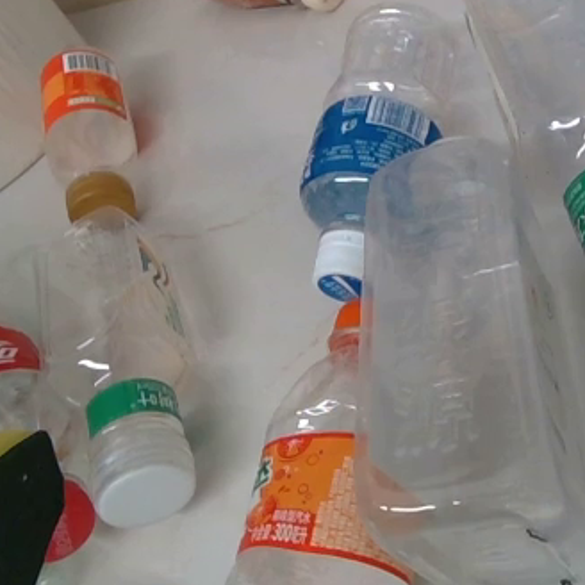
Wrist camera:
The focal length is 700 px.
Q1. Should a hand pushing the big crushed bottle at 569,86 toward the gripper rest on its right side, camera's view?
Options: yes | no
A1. yes

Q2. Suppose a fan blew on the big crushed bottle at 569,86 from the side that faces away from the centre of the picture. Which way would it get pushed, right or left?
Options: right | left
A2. left

